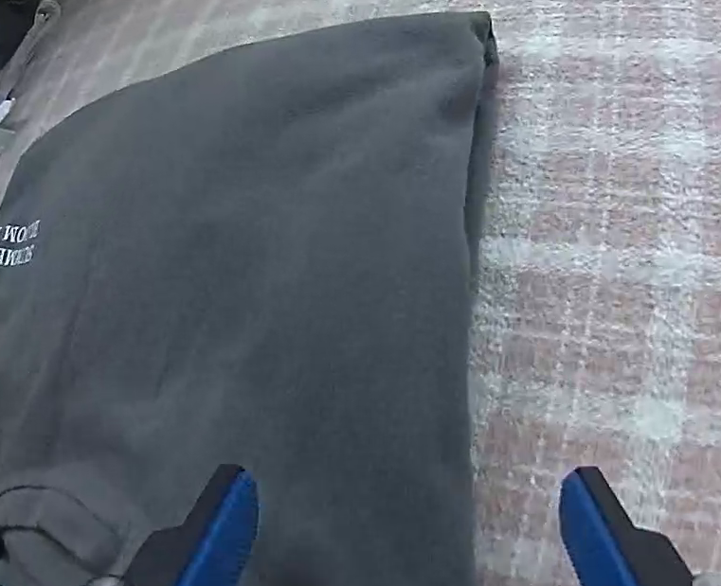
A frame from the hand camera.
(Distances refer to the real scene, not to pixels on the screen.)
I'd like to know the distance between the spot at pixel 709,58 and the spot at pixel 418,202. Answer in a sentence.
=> Between the spot at pixel 709,58 and the spot at pixel 418,202, the distance is 11.0 centimetres.
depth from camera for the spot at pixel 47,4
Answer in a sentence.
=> Relative to the camera, the spot at pixel 47,4 sits at a depth of 42.7 centimetres.
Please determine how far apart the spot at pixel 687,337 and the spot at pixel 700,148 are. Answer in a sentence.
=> The distance of the spot at pixel 687,337 from the spot at pixel 700,148 is about 5.9 centimetres.
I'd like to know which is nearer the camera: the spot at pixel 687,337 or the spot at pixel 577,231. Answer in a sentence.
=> Looking at the spot at pixel 687,337 and the spot at pixel 577,231, what sits nearer the lens is the spot at pixel 687,337.
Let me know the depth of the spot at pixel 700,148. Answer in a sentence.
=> The distance between the lens and the spot at pixel 700,148 is 14.5 centimetres.
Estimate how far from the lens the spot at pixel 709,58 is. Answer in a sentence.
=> The spot at pixel 709,58 lies at roughly 15.3 centimetres from the camera.
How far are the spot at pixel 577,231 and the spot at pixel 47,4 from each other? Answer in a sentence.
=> The spot at pixel 577,231 and the spot at pixel 47,4 sit about 50.5 centimetres from each other.
